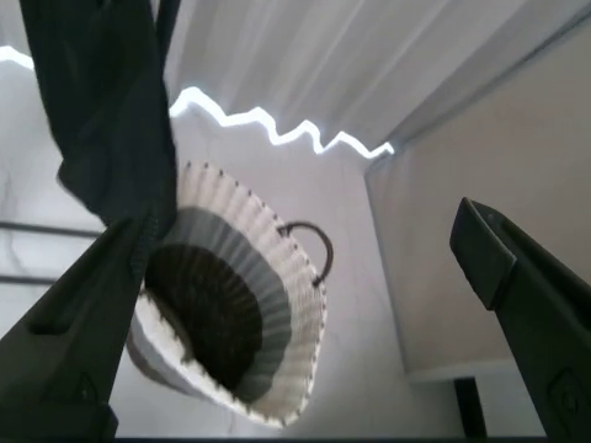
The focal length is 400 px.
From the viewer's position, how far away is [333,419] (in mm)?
1194

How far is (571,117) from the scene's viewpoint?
3.545ft

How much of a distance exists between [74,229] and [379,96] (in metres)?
1.112

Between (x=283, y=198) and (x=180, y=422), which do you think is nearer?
(x=180, y=422)

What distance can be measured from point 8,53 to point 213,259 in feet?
2.964

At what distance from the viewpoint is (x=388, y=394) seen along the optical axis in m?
1.317

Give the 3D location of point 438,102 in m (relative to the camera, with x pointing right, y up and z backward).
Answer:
(0.526, 0.438, -1.500)

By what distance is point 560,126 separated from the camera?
3.607 ft

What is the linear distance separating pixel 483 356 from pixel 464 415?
0.371 metres

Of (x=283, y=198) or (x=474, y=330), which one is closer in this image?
(x=474, y=330)

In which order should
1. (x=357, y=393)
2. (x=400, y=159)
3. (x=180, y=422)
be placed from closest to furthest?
1. (x=180, y=422)
2. (x=357, y=393)
3. (x=400, y=159)

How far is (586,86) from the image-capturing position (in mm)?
1063

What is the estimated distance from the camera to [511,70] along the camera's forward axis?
4.201 ft

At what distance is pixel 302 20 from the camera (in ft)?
3.812

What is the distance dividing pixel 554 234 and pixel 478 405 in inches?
25.26

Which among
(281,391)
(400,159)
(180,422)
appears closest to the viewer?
(281,391)

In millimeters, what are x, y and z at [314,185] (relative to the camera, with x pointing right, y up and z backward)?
(70, 138, -1531)

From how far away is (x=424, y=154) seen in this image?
1.508 m

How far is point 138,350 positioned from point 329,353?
24.34 inches

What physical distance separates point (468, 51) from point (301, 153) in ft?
2.143

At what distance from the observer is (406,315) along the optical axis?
4.591 feet

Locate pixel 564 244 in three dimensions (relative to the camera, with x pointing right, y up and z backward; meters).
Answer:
(0.674, -0.057, -1.032)

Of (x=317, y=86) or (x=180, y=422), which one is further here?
(x=317, y=86)
